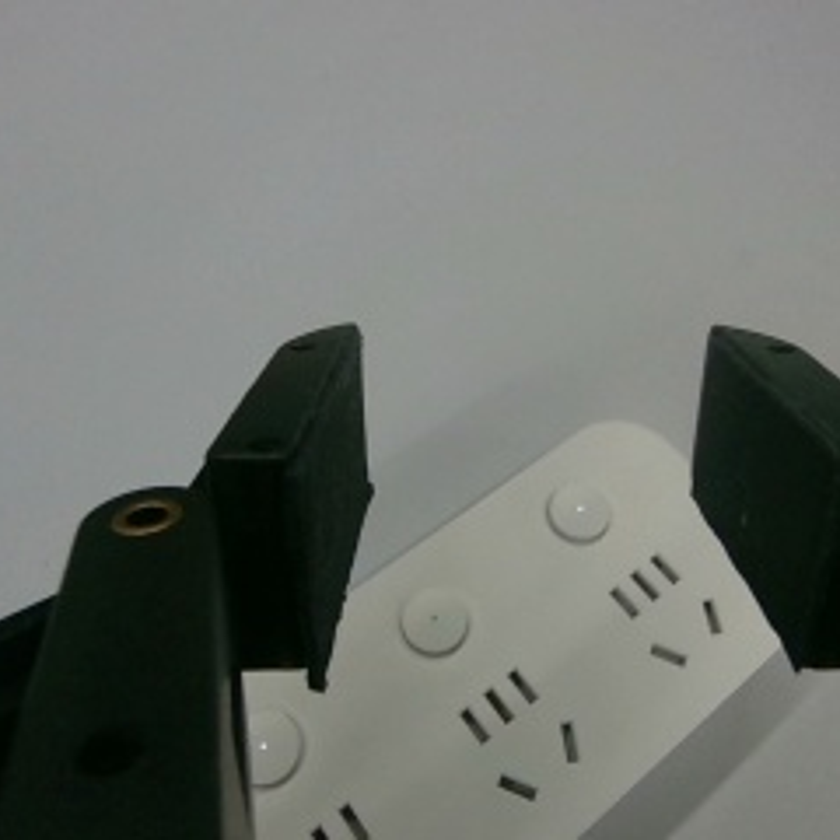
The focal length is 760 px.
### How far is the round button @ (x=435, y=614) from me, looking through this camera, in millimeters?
164 millimeters

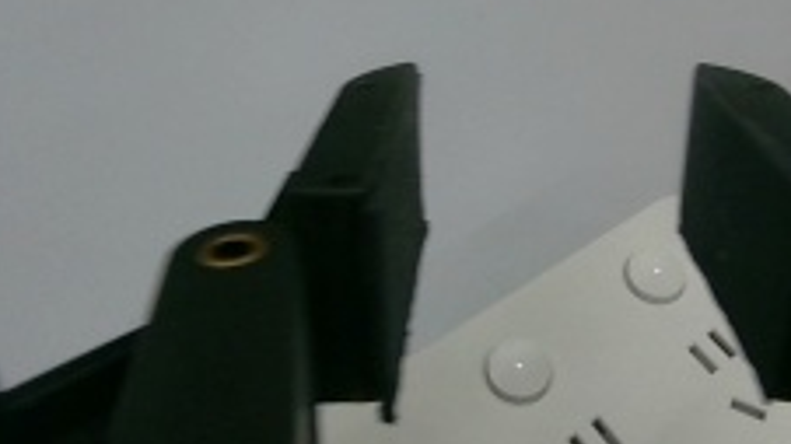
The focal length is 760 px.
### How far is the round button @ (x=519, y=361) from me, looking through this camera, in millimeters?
169 millimeters

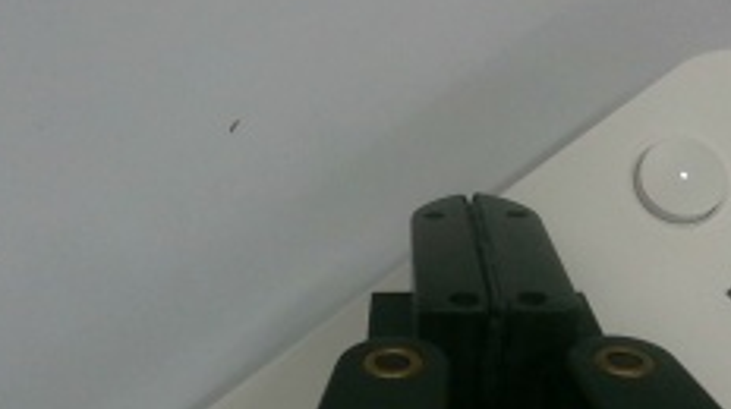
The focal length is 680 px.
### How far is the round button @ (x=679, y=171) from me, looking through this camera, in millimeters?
112 millimeters

